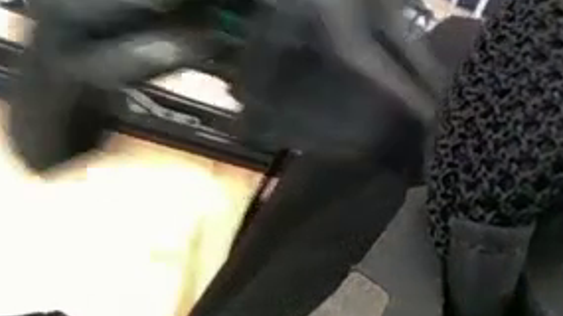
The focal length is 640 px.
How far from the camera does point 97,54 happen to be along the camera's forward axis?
16.3cm

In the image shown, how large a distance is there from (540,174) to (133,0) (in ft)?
0.357

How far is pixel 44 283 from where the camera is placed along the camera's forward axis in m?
0.415

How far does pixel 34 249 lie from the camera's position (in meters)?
0.436

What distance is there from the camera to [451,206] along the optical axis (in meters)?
0.087

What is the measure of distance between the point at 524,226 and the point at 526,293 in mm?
17

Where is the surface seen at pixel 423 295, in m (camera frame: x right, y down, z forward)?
(0.015, 0.015, 0.068)

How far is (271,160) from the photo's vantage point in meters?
0.604

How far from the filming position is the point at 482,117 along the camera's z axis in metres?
0.091

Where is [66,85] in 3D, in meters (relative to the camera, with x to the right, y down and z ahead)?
(-0.051, -0.018, 0.166)

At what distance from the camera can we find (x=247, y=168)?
23.64 inches

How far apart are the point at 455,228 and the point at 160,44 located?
0.338ft

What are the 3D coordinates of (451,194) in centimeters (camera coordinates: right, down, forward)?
(2.4, 0.5, 8.8)

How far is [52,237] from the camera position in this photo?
17.74 inches

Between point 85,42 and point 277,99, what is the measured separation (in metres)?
0.051

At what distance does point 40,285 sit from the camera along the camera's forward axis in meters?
0.413

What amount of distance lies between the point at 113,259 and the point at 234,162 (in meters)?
0.175
